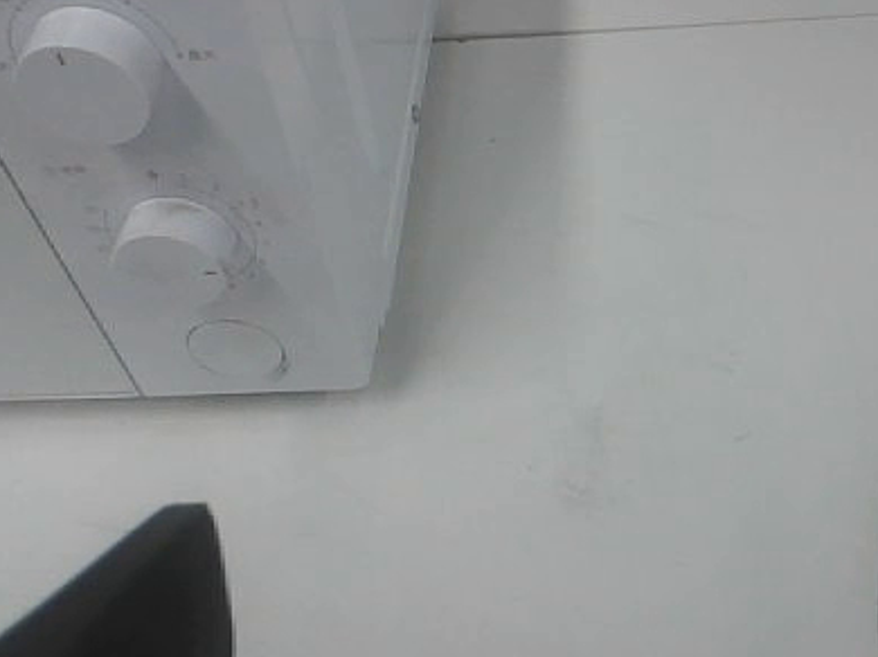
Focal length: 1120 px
**What's the left-right and up-down distance between where the gripper is pointing and the microwave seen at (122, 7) in inches? Count right and down as positive.**
-4.3, -1.1

**Along the tool's pointing axis, how far past the tip is the timer knob seen at (88, 68) in inches?**
8.5

**Up-down offset from the TCP line to the timer knob seen at (88, 68), per the wrist camera in inches? Positive means down.**
-0.5

**Is the timer knob seen at (88, 68) on the gripper's right or left side?**
left

